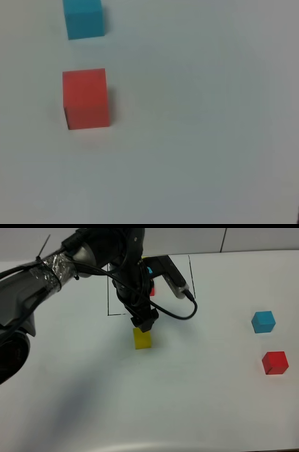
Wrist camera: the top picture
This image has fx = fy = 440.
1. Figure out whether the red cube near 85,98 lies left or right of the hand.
For the red cube near 85,98, it's left.
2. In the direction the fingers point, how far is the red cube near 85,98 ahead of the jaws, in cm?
Looks like 26.0 centimeters.
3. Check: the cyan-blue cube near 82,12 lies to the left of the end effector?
Yes.
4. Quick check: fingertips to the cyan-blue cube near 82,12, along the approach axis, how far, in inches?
Approximately 14.1 inches.
